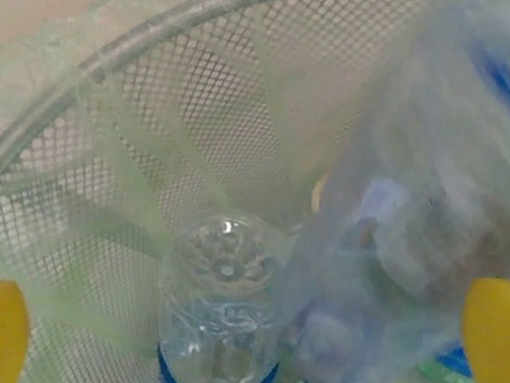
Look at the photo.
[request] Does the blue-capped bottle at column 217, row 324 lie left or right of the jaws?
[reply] left
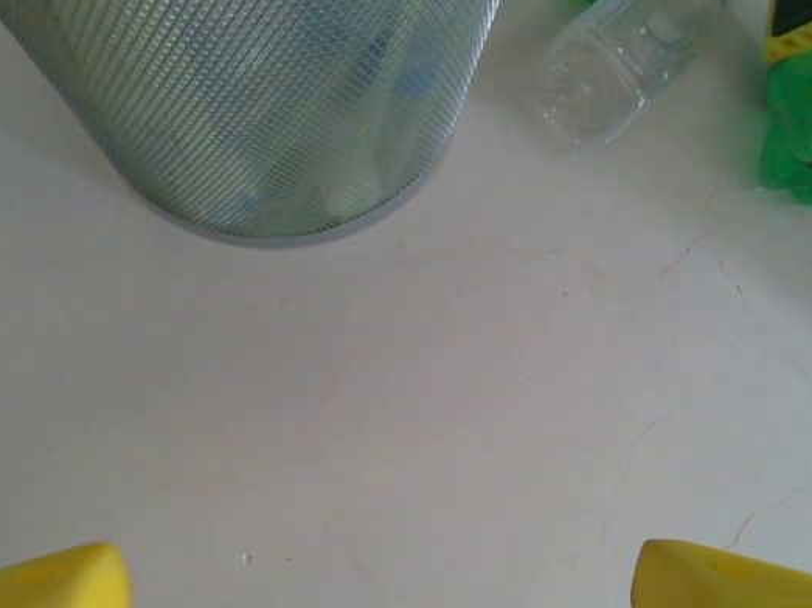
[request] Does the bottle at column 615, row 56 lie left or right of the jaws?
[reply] right
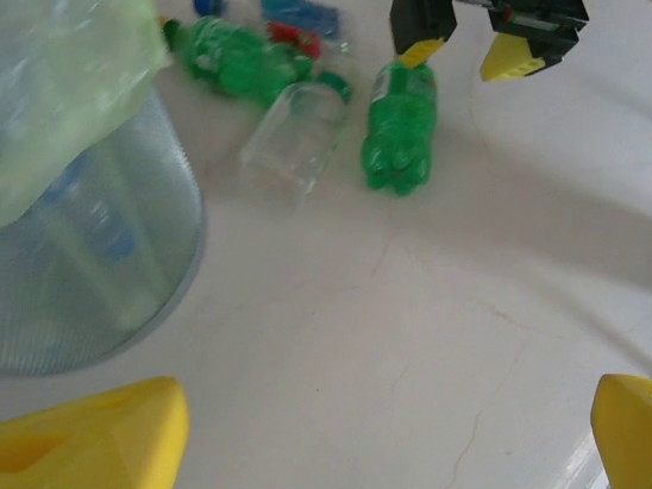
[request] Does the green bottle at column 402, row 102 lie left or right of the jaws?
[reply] right
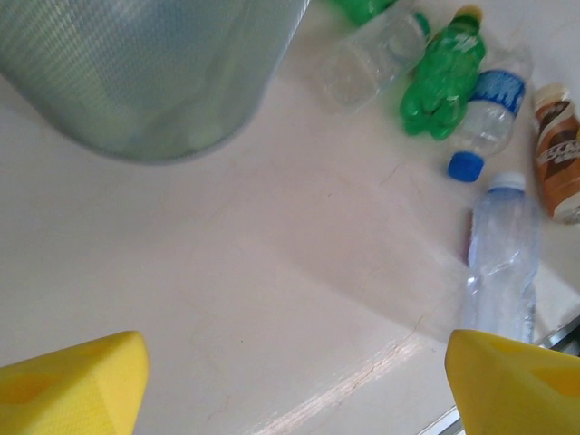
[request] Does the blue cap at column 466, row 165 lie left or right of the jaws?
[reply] right
